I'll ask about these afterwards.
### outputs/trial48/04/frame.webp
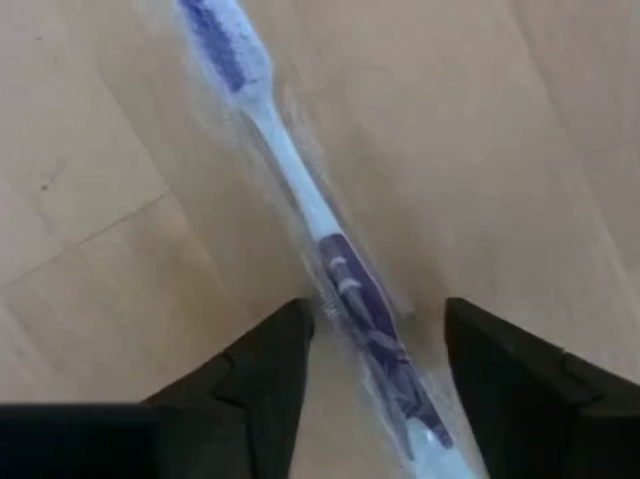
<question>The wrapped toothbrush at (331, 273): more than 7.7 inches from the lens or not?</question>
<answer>Nope.</answer>
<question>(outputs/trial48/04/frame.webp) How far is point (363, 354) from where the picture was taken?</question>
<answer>From the look of it, point (363, 354) is 4.3 inches from the camera.</answer>
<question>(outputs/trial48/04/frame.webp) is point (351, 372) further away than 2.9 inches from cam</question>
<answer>Yep.</answer>
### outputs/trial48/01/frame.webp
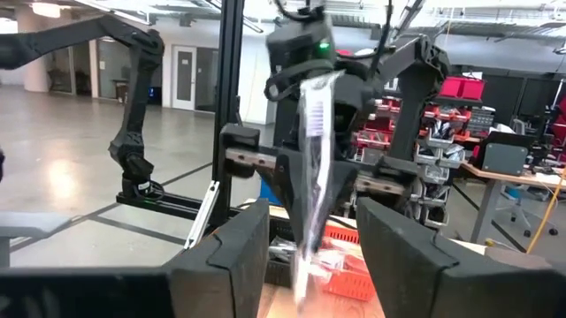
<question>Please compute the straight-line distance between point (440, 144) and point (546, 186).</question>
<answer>The distance separating point (440, 144) and point (546, 186) is roughly 24.7 inches.</answer>
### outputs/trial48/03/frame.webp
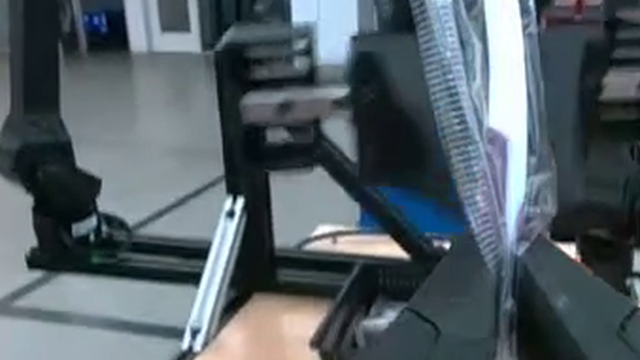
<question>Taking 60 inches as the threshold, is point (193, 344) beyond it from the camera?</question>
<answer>Nope.</answer>
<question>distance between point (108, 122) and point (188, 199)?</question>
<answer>The segment joining point (108, 122) and point (188, 199) has a length of 65.1 inches.</answer>
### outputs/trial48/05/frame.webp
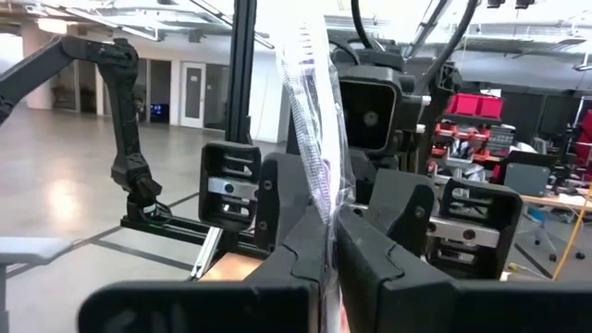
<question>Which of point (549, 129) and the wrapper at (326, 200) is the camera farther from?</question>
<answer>Measured from the camera, the farther of point (549, 129) and the wrapper at (326, 200) is point (549, 129).</answer>
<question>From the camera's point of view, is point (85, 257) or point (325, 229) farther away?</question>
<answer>Of the pair point (325, 229) and point (85, 257), the one farther out is point (85, 257).</answer>
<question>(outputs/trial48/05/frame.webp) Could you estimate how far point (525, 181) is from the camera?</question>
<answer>From where the picture was taken, point (525, 181) is about 71.8 inches away.</answer>
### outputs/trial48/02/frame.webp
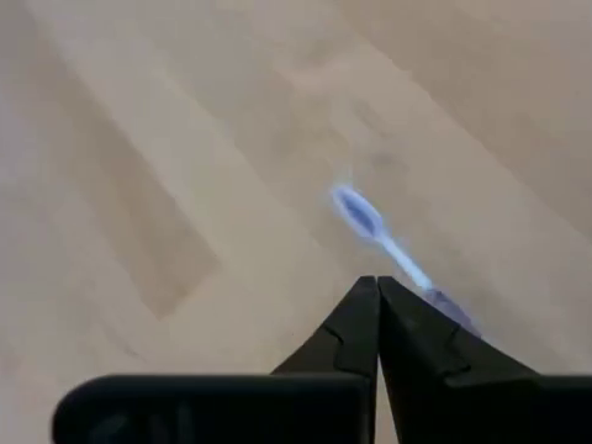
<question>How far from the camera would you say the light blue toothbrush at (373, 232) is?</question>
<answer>The estimated depth of the light blue toothbrush at (373, 232) from the camera is 7.7 inches.</answer>
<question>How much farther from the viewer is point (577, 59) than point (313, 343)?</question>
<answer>Subtracting the depth of point (313, 343) from that of point (577, 59) gives 4.4 inches.</answer>
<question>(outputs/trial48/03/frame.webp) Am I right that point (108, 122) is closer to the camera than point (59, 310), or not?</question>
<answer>Nope.</answer>
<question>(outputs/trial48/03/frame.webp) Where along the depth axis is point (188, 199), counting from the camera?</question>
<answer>Measured from the camera, point (188, 199) is 127.5 inches away.</answer>
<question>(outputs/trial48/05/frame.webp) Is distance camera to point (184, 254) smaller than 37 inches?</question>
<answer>Nope.</answer>
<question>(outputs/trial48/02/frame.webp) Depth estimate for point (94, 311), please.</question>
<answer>The distance from the camera to point (94, 311) is 9.3 inches.</answer>
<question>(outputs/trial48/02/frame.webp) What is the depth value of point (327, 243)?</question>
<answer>Point (327, 243) appears at a camera distance of 7.9 inches.</answer>
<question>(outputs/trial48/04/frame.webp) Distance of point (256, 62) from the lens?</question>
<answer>Point (256, 62) lies at roughly 3.9 inches from the camera.</answer>
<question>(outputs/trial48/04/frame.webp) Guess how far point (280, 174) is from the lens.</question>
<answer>The z-distance from the camera to point (280, 174) is 4.1 inches.</answer>
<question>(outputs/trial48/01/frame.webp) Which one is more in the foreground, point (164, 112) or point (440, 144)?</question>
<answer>Looking at point (164, 112) and point (440, 144), what sits nearer the lens is point (440, 144).</answer>
